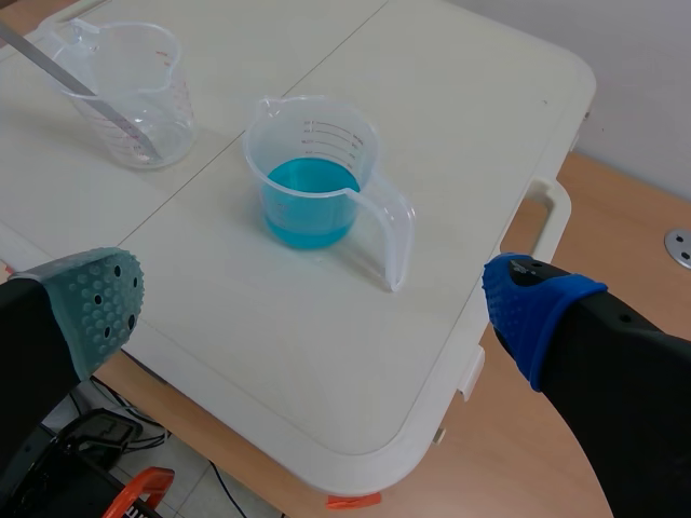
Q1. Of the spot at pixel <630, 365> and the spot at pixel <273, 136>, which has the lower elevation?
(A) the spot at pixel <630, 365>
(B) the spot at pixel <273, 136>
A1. (B) the spot at pixel <273, 136>

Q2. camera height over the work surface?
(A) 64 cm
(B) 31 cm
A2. (B) 31 cm

